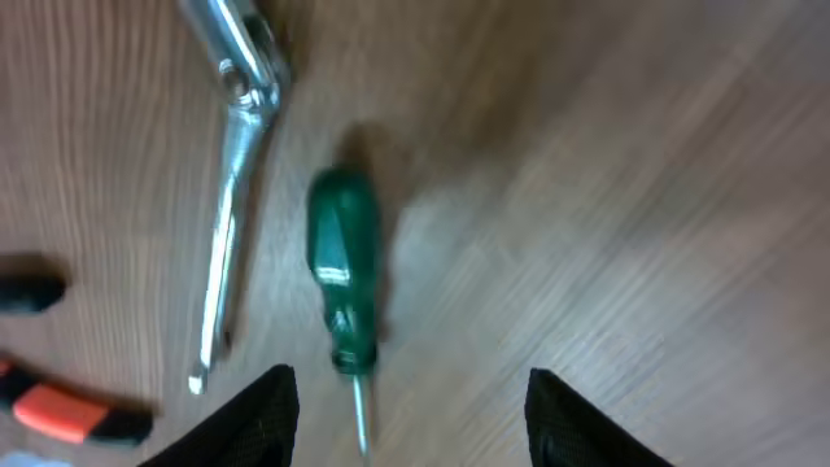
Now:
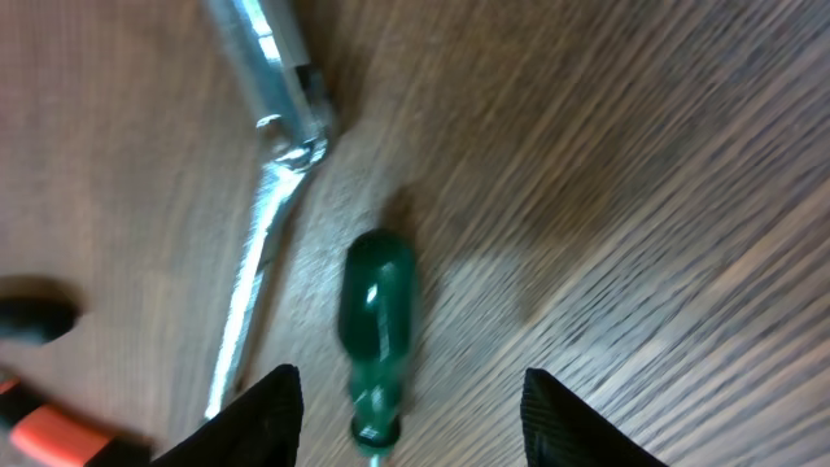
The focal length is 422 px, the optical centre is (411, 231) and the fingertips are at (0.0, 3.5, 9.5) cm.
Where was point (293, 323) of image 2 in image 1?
[270, 267]
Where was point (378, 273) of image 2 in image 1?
[338, 201]
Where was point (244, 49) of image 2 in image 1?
[193, 2]
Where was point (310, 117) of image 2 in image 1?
[261, 61]
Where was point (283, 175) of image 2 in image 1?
[243, 120]
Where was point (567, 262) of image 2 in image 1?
[506, 183]
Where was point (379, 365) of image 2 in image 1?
[349, 291]
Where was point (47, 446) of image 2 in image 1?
[48, 422]
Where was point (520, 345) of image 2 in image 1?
[474, 266]
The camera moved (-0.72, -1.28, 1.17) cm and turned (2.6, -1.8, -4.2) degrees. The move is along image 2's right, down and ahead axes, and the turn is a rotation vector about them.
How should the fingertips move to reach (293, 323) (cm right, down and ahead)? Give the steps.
In image 1: (270, 267)
Lens distortion: small
Without the rotation = (270, 267) rotated by (-2.6, 1.8, 4.2) degrees = (281, 276)
Parallax in y = 276 - 323 = -47 px
Pixels from centre = 276 - 231 = 45 px
Depth = (focal length * move down - pixels from centre * move ahead) / parallax = (422 * (-1.28) - 45 * 1.17) / (-47) = (-540.16 - 52.65) / (-47) = -592.81 / (-47) = 12.6 cm
Right of the camera = (x - centre x) * depth / focal length = (293 - 411) * 12.6 / 422 = -3.5 cm
Down from the camera = (y - centre y) * depth / focal length = (323 - 231) * 12.6 / 422 = 2.7 cm
Offset = (right, down, depth) - fingertips = (-3.5, 2.7, 12.6) - (0.0, 3.5, 9.5) = (-3.5, -0.8, 3.1) cm
Would closing now pinch that exact spot? no
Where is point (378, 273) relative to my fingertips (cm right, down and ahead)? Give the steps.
In image 1: (338, 201)
Lens distortion: small
Without the rotation = (338, 201) rotated by (-2.6, 1.8, 4.2) degrees = (353, 216)
Parallax in y = 216 - 273 = -57 px
Pixels from centre = 216 - 231 = -15 px
Depth = (focal length * move down - pixels from centre * move ahead) / parallax = (422 * (-1.28) - (-15) * 1.17) / (-57) = (-540.16 - (-17.55)) / (-57) = -522.61 / (-57) = 9.2 cm
Right of the camera = (x - centre x) * depth / focal length = (378 - 411) * 9.2 / 422 = -0.7 cm
Down from the camera = (y - centre y) * depth / focal length = (273 - 231) * 9.2 / 422 = 0.9 cm
Offset = (right, down, depth) - fingertips = (-0.7, 0.9, 9.2) - (0.0, 3.5, 9.5) = (-0.7, -2.6, -0.3) cm
Would closing now pinch that exact spot? no
